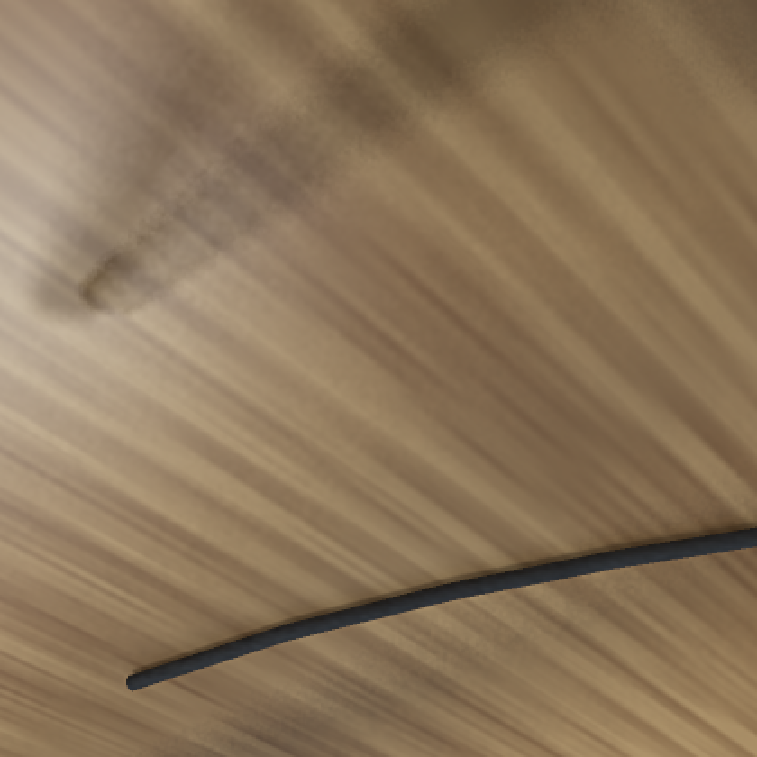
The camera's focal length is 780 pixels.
Are my finger tips less than 2 centimetres off from the spot at x=343, y=114?

No

how far the spot at x=368, y=651 from gripper fingers
I need it in cm. Digits only.

6.6

